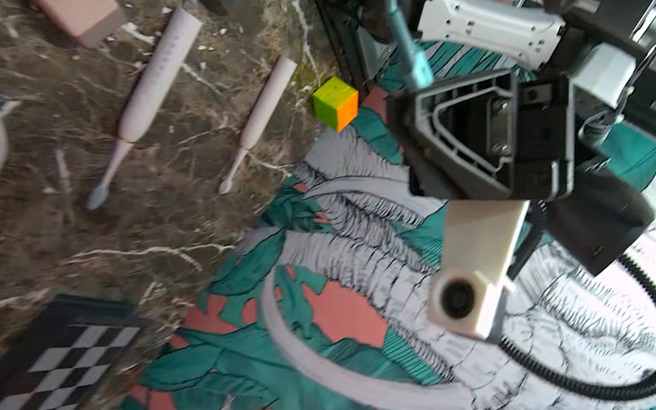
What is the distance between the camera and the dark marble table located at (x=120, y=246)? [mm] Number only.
508
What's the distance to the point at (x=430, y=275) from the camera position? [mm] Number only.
655
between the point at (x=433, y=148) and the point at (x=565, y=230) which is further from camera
point at (x=565, y=230)
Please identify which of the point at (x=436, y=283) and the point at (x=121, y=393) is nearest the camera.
point at (x=436, y=283)
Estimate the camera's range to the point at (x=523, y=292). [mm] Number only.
593
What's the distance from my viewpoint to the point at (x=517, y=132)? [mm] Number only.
187
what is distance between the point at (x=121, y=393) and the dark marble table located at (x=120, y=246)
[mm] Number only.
323
